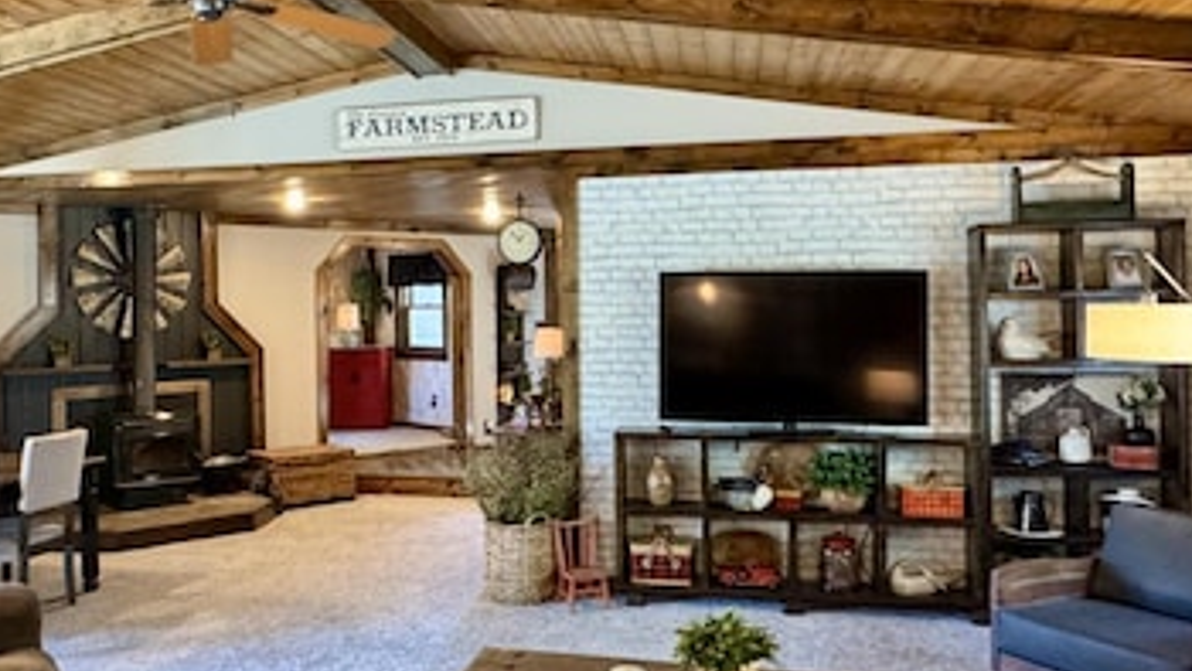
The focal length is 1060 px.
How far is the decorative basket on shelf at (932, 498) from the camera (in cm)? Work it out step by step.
Edges: (897, 501), (967, 501)
Actual span ≈ 36.4 cm
Span in the image = 967 - 897 = 70 px
Distance from the camera = focal length * actual span / span in the image = 1060 * 36.4 / 70 = 551.2 cm
